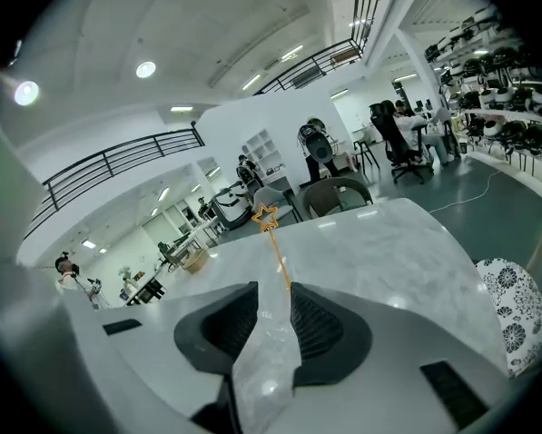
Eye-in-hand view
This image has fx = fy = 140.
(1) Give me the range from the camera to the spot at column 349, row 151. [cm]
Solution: Somewhere near 262.7 centimeters.
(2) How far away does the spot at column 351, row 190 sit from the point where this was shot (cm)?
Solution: It's roughly 221.8 centimeters from the lens.
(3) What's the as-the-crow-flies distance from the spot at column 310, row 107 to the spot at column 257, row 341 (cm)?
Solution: Around 384.3 centimeters.
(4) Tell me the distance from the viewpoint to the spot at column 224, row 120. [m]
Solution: The spot at column 224, row 120 sits about 3.440 meters away.
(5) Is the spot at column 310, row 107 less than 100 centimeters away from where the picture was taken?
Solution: No
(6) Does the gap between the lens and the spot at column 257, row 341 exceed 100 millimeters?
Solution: Yes
